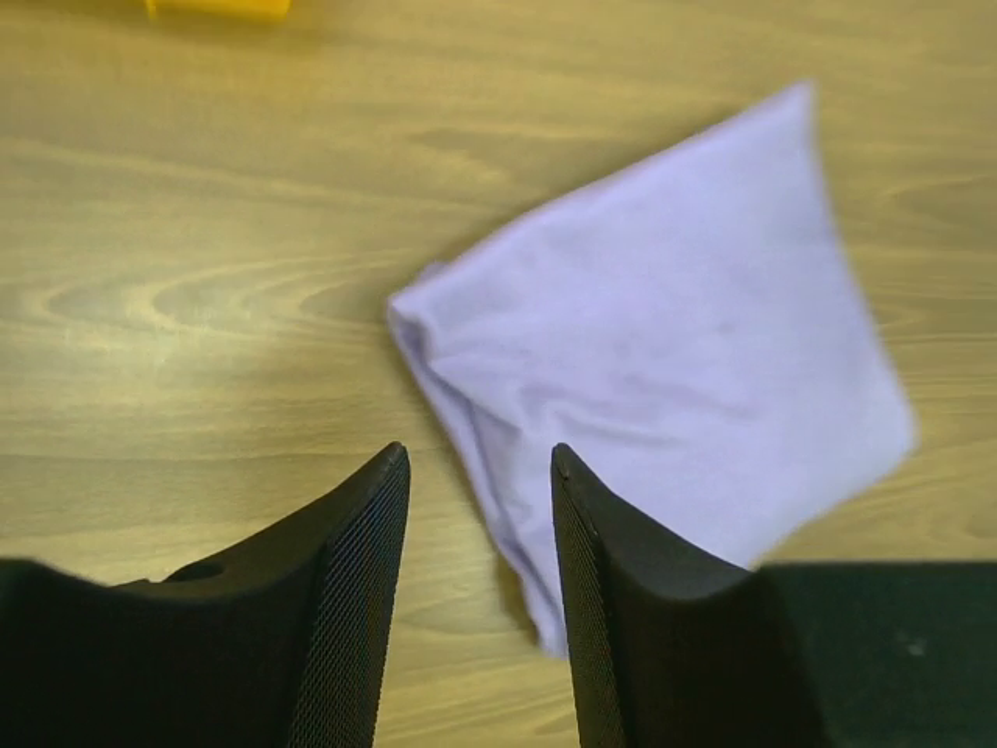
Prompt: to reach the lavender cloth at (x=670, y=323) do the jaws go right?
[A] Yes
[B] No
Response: [A]

